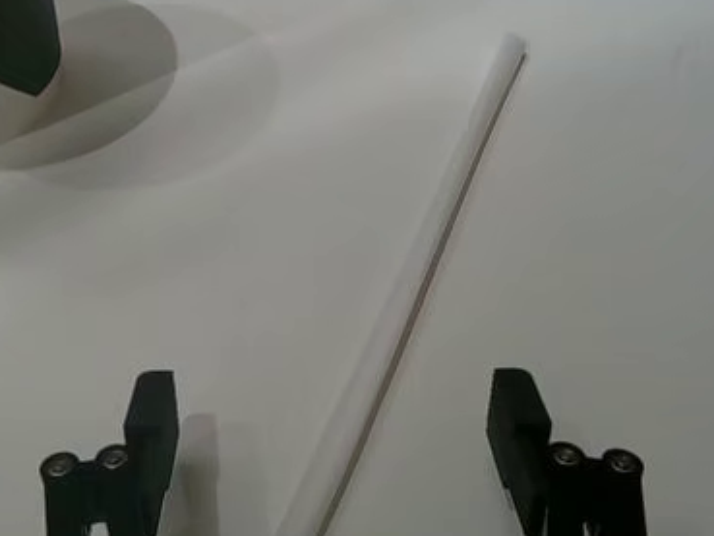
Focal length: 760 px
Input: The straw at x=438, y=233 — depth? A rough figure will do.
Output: 0.23 metres
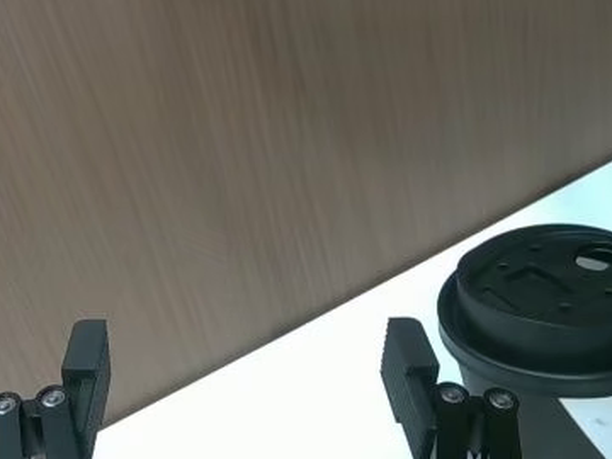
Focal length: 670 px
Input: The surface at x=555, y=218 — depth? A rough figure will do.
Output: 0.50 metres
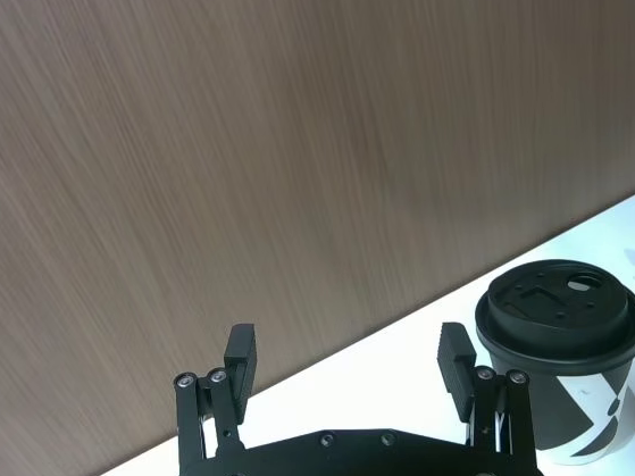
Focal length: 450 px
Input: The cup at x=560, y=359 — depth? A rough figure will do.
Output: 0.22 metres
